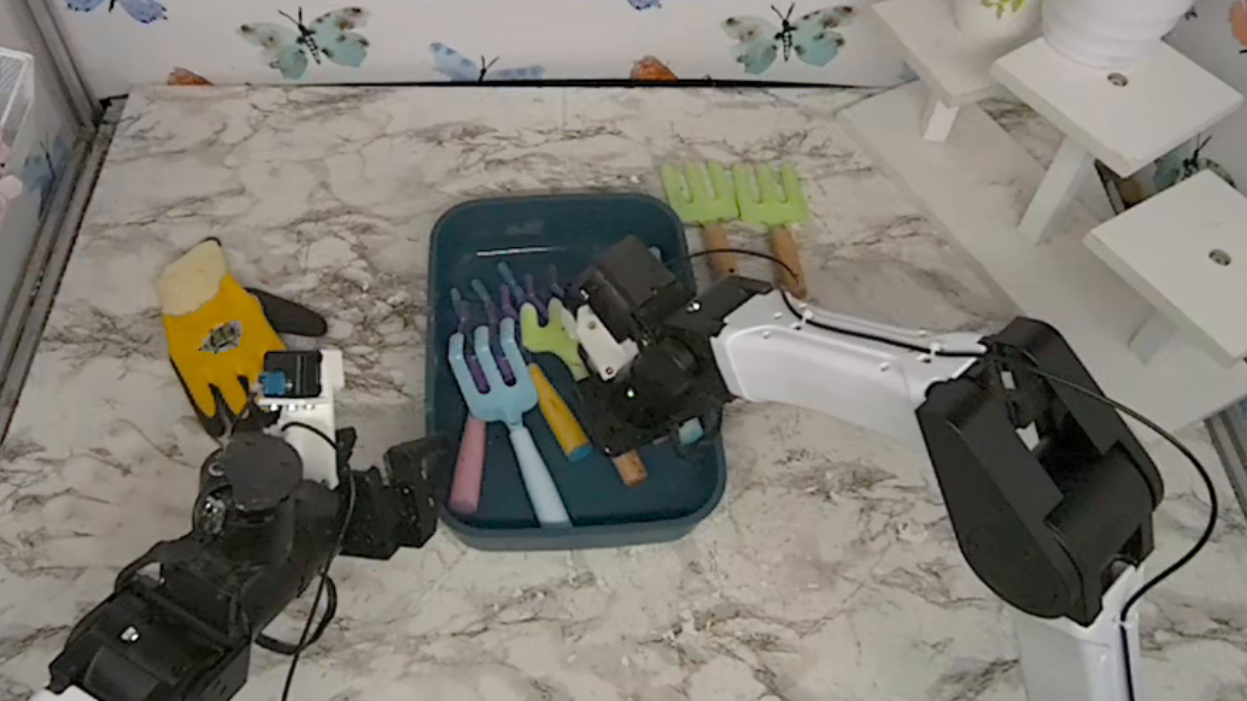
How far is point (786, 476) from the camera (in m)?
0.95
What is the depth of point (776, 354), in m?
0.66
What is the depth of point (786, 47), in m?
1.25
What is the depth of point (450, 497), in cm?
91.2
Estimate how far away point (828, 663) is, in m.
0.85
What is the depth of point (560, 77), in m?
1.28
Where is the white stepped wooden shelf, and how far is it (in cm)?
(1156, 293), 88.2 cm
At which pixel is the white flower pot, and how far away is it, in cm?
(1112, 12), 89.4 cm
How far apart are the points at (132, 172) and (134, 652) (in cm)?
71.9
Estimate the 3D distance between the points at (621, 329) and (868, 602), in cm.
32.1
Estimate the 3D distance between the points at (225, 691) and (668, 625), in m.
0.40
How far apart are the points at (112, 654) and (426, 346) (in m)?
0.42
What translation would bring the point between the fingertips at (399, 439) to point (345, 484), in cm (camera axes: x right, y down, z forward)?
-2.1, 0.7, -10.5
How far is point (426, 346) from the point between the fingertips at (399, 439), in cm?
16.1
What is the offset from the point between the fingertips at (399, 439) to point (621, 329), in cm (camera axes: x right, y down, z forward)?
16.6, -8.2, 0.2
